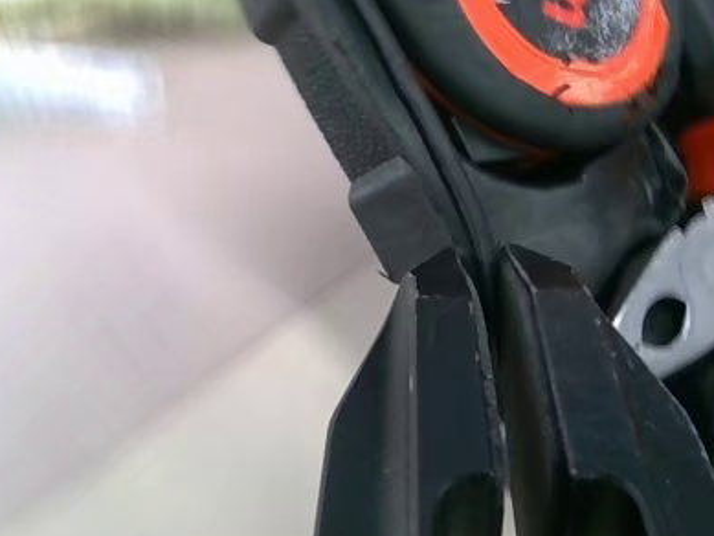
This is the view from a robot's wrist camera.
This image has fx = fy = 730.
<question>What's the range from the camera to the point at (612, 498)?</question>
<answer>2.3 inches</answer>
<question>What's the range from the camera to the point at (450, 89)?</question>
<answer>3.9 inches</answer>
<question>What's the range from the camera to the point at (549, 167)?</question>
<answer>4.5 inches</answer>
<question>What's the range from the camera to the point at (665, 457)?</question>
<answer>2.4 inches</answer>
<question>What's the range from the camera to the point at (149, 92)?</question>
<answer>10.3 inches</answer>
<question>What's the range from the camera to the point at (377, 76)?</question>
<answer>3.6 inches</answer>
